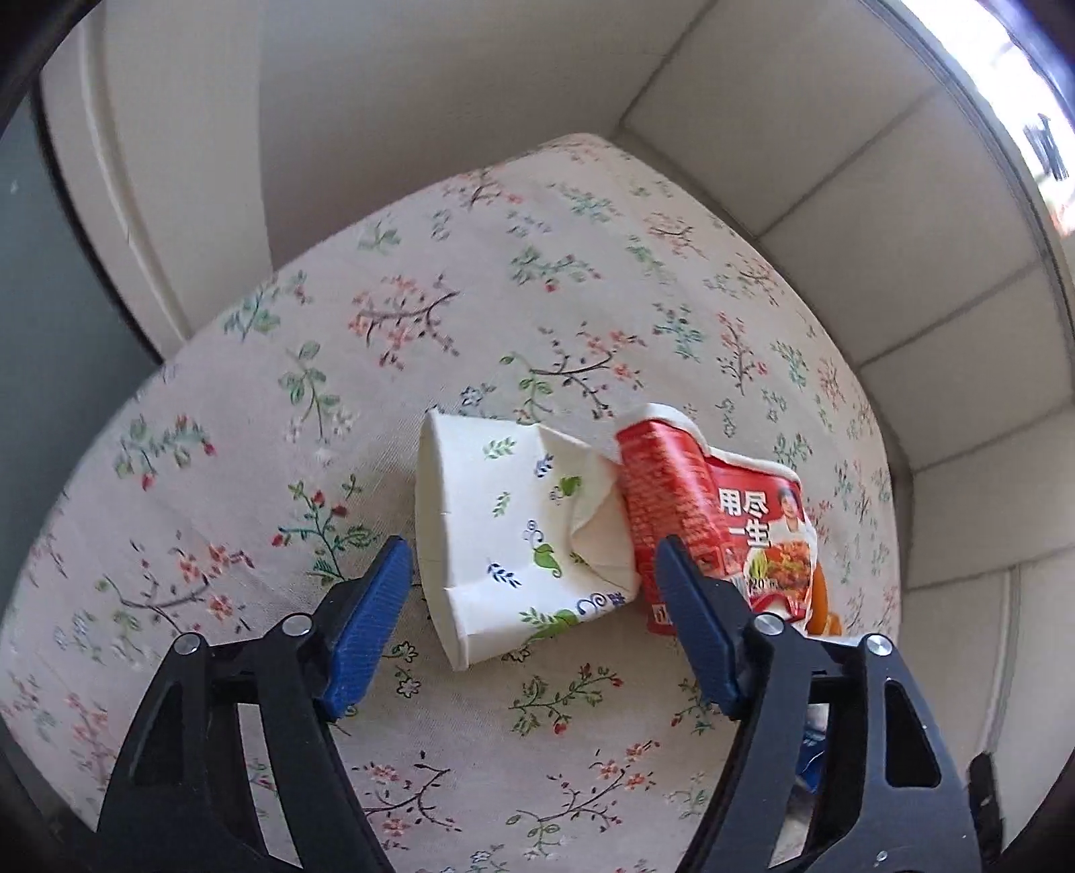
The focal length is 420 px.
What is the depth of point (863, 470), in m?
0.31
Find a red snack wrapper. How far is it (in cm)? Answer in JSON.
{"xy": [737, 514], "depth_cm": 18.0}
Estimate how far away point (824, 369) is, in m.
0.31
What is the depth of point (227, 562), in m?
0.12
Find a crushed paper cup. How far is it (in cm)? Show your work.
Location: (521, 516)
Edge pixels: (500, 421), (541, 638)
Size in pixels = sqrt((541 - 500)^2 + (638 - 421)^2) = 221 px
Actual size ≈ 7.7 cm
Distance = focal length * actual size / size in pixels = 420 * 7.7 / 221 = 14.6 cm
